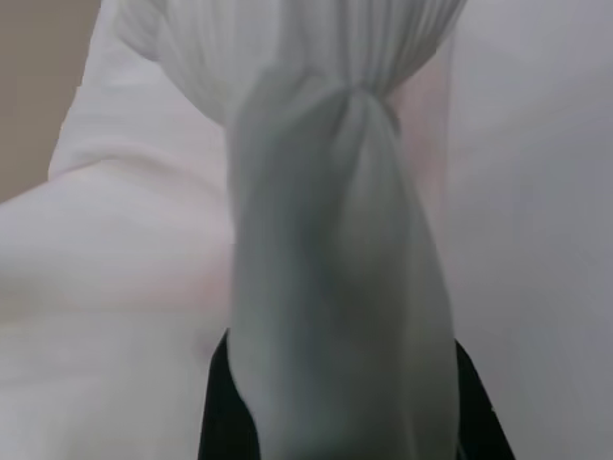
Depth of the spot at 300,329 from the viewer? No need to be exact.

About 7 cm

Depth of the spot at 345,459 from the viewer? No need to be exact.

About 7 cm

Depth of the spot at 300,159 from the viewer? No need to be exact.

About 7 cm

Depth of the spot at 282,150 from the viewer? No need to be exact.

About 8 cm

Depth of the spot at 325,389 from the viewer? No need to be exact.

About 7 cm

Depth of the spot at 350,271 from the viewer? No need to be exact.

About 7 cm

